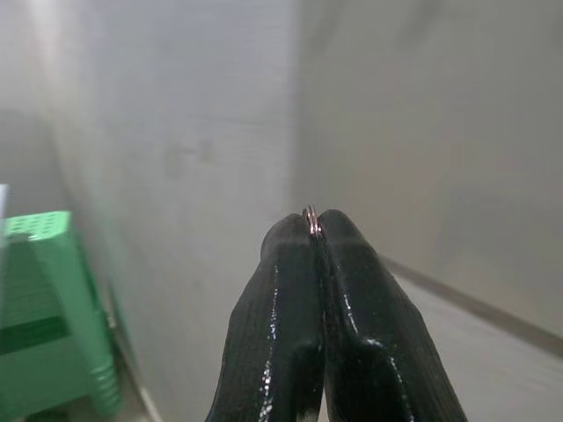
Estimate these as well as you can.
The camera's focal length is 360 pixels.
1. Check which of point (527, 372) and point (23, 316) is farther from the camera.
Point (23, 316).
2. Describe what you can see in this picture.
Two dark gripper fingers reach up from the bottom of the picture and meet near the middle. Behind them are plain, pale grey walls that meet in a corner. At the left side is a green piece of furniture that looks like a plastic stool or chair.
3. What is the true 3D distance from point (451, 323) to the green stool at (45, 308)? (in cm)
About 100.5cm.
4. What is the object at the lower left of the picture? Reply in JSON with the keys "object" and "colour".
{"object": "piece of furniture that looks like a plastic stool or chair", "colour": "green"}
5. How much farther away does the green stool at (45, 308) sit than point (156, 182)? (in cm)
About 37.5cm.
